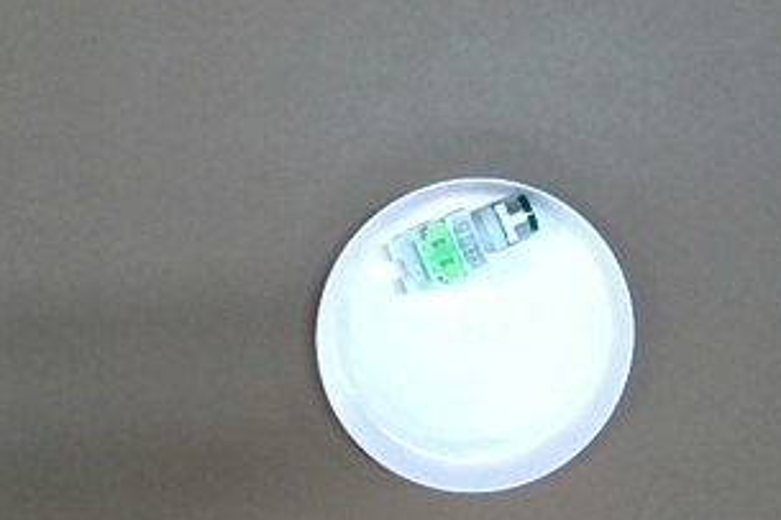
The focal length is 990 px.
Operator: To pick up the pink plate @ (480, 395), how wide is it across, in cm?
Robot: 18.4 cm.
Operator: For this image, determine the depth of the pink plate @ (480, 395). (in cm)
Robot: 59.4 cm.
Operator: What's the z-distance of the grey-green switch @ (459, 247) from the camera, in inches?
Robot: 21.8 in.
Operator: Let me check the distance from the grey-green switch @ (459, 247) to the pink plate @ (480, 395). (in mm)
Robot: 97 mm.
